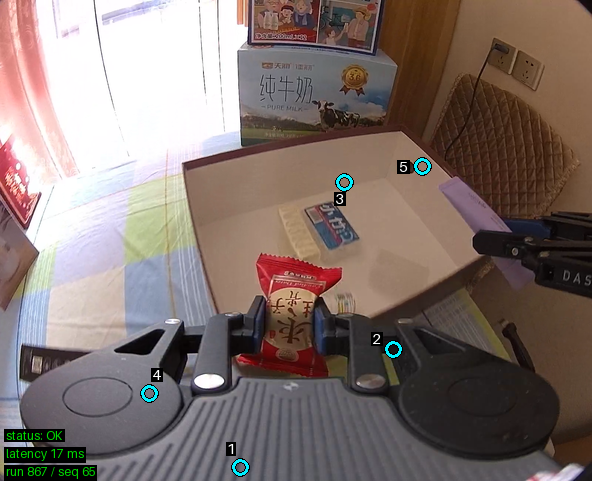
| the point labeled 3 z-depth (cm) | 45 |
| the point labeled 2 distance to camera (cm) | 9 |
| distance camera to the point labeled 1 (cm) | 4 |
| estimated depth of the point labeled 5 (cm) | 39 |
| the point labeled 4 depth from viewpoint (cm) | 5 |
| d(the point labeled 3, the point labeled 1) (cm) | 45 |
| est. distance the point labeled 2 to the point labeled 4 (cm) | 8 |
